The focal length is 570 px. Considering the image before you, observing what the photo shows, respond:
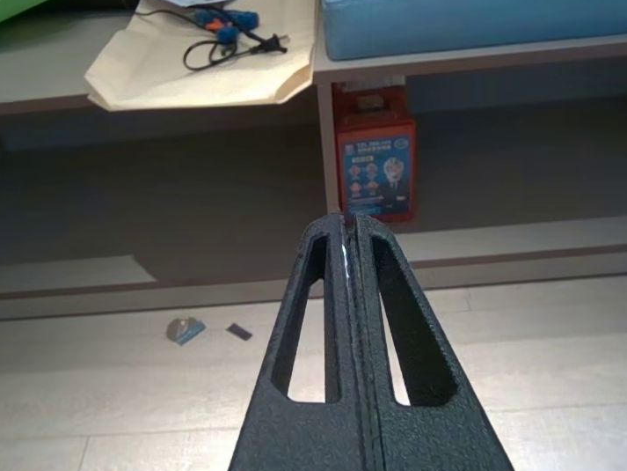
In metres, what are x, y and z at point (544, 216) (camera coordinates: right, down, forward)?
(0.409, -0.034, 1.023)

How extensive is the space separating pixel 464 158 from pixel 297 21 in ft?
1.559

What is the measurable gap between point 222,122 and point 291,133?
6.37 inches

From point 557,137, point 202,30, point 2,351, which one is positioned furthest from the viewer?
point 557,137

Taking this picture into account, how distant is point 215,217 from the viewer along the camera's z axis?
1094mm

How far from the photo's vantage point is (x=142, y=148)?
1.301m

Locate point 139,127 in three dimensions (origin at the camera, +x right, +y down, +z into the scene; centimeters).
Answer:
(-39.7, -24.8, 131.2)

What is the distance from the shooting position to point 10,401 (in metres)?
0.890

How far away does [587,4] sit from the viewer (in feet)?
2.400

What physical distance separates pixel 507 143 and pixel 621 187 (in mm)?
231

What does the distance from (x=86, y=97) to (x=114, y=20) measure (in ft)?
0.887

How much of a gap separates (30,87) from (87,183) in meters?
0.443

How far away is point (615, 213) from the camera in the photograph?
101.6 centimetres

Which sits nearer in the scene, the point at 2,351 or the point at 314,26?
the point at 314,26

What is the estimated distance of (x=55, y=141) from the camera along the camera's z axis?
133.2 centimetres

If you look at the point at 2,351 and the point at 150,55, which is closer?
the point at 150,55

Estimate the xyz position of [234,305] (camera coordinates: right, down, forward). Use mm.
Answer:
(-139, 123, 1010)

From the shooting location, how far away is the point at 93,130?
1319mm

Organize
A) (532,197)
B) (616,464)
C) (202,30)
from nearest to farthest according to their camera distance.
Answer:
1. (616,464)
2. (202,30)
3. (532,197)

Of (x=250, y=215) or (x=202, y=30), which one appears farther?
(x=250, y=215)

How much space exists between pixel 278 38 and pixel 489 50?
286mm

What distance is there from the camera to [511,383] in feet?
2.803

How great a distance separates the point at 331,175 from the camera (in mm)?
850
